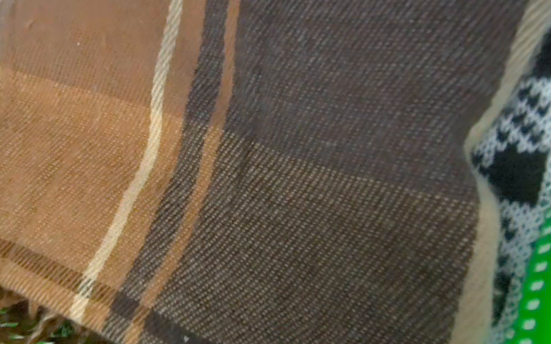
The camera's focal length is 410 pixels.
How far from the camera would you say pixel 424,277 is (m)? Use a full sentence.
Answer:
The camera is separated from pixel 424,277 by 0.154 m.
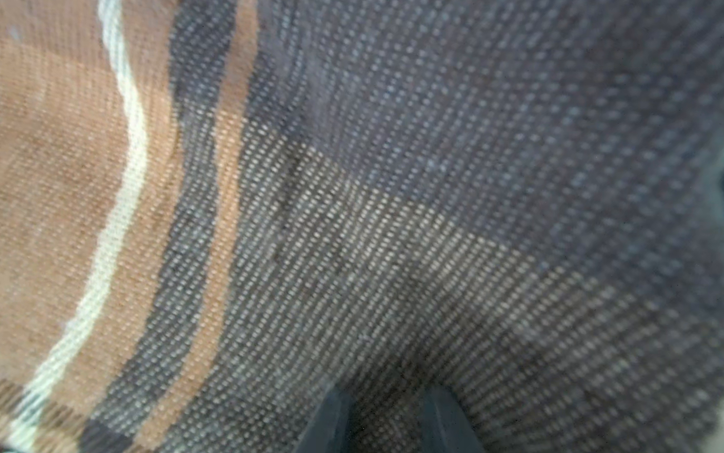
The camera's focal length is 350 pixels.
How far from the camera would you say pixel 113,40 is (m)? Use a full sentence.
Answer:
The camera is separated from pixel 113,40 by 0.091 m.
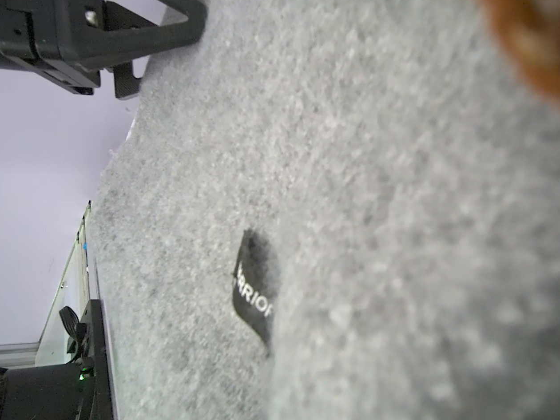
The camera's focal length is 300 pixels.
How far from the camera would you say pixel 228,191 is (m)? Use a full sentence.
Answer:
The camera is separated from pixel 228,191 by 0.163 m.
